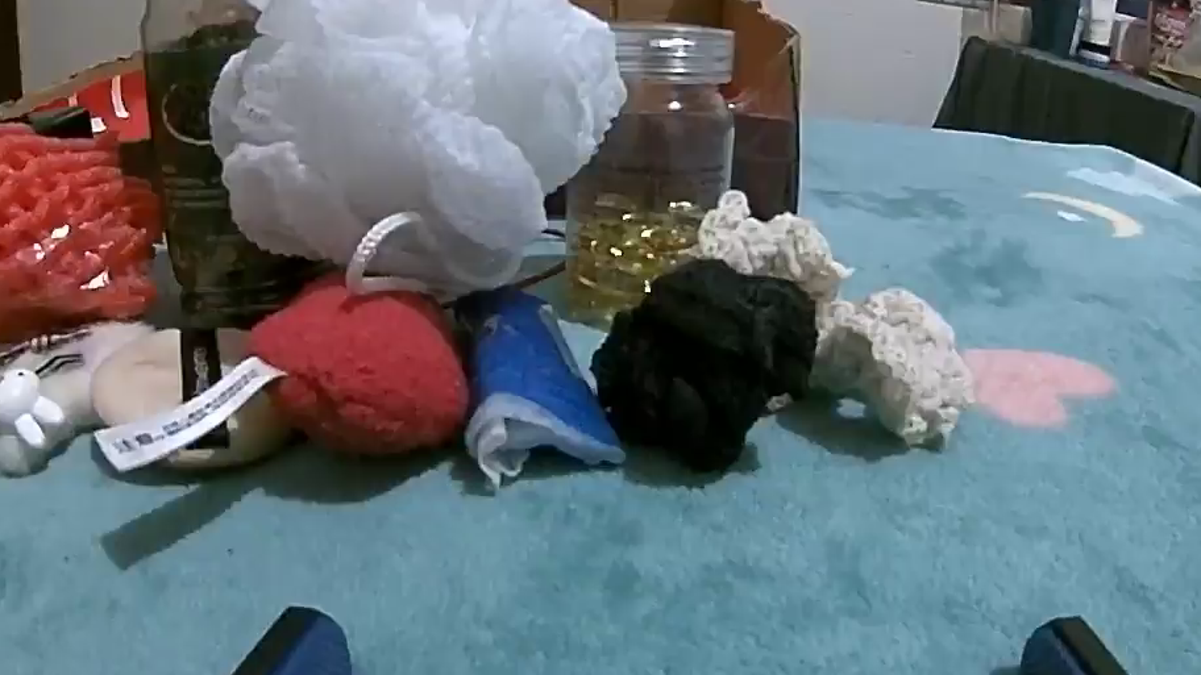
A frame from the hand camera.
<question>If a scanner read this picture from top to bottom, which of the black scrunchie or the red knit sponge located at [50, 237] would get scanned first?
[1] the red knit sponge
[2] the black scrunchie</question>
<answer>[1]</answer>
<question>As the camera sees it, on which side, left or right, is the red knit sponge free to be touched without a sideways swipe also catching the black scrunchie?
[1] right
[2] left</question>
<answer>[2]</answer>
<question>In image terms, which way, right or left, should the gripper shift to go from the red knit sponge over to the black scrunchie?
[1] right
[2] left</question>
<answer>[1]</answer>
